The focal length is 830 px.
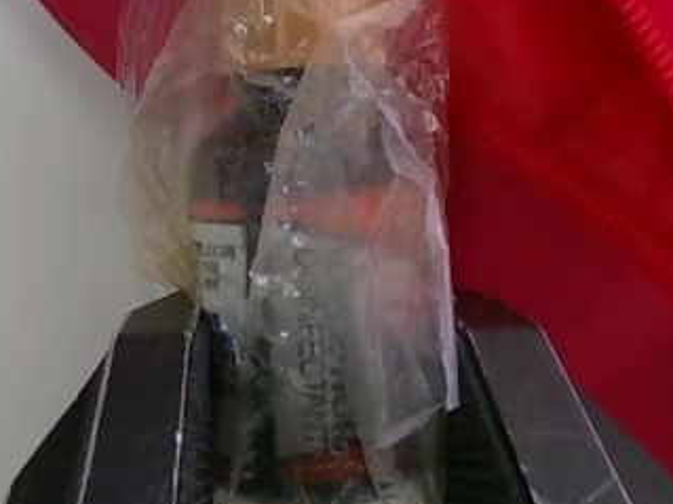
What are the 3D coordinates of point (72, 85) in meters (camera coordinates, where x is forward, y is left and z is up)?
(0.109, 0.036, 0.023)

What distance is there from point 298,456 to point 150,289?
3.6 cm

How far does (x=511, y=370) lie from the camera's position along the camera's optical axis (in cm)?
7.3

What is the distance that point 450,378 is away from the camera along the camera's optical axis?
0.076 metres

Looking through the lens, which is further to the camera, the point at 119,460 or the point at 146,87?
the point at 146,87

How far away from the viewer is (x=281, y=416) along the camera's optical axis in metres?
0.075

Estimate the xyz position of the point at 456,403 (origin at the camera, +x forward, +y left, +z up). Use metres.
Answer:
(0.076, -0.010, -0.014)

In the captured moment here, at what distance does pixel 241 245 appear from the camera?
0.079 metres

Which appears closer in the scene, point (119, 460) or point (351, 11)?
point (119, 460)

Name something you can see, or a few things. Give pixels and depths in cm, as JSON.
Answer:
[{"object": "bagged small bottle", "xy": [296, 142], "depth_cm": 7.6}]

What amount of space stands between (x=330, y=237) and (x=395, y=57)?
0.85 inches

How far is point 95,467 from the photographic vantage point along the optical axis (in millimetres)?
62

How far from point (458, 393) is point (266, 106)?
0.032 m

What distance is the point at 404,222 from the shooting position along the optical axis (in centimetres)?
7.5

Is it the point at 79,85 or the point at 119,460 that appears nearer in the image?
the point at 119,460

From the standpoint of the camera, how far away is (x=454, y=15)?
9.8 cm

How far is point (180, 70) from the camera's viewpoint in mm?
88

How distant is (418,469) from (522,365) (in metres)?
0.013
